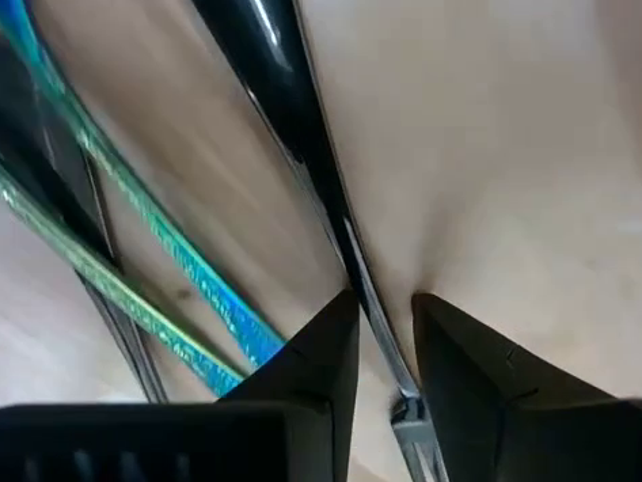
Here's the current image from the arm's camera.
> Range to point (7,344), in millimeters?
About 123 millimeters.
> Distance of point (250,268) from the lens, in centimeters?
About 10.2 centimeters.
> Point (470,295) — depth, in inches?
About 3.9 inches.
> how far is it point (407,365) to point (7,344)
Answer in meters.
About 0.106 meters.
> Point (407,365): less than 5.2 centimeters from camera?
No.
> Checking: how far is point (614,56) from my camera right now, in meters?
About 0.065 meters.
